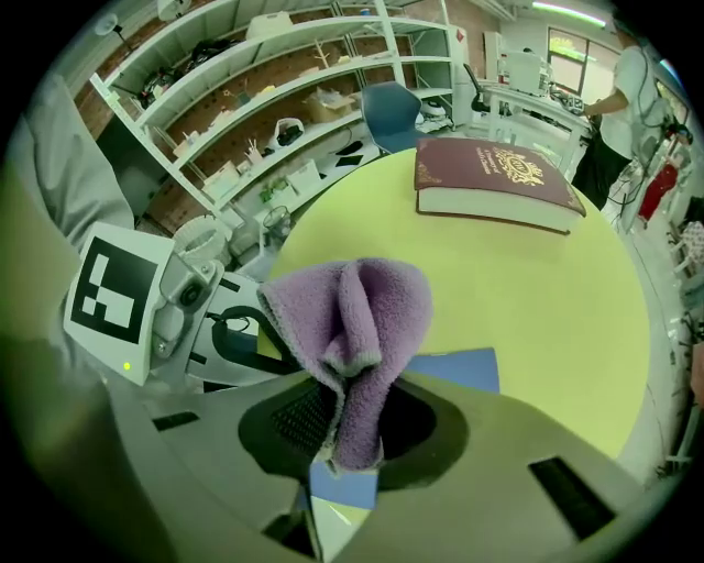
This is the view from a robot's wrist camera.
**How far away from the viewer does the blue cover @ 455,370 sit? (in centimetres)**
12.4 centimetres

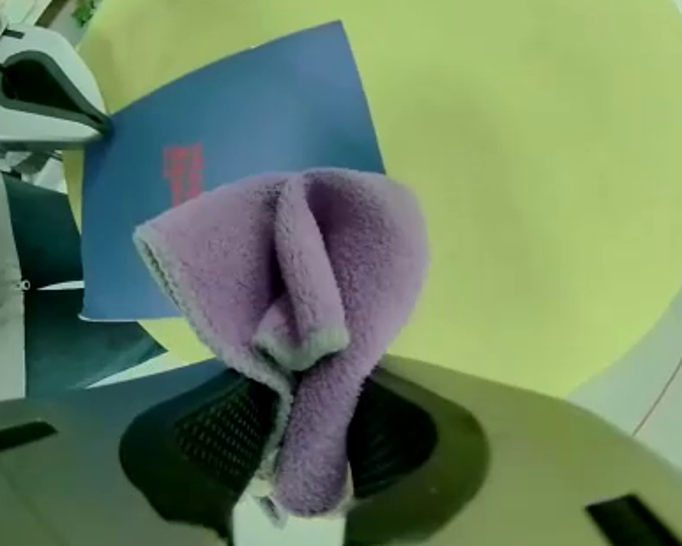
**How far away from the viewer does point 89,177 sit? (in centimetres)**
13.8 centimetres

